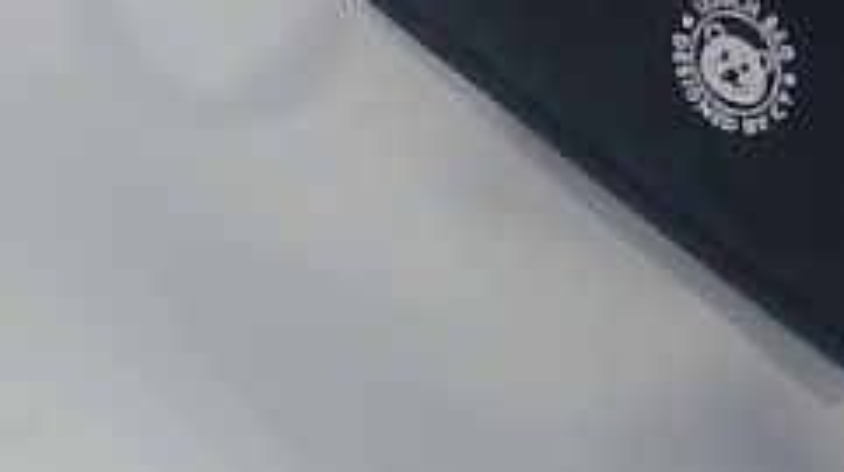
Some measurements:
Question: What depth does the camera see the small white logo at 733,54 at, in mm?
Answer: 379 millimeters

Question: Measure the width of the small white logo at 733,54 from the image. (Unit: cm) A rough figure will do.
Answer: 3 centimeters

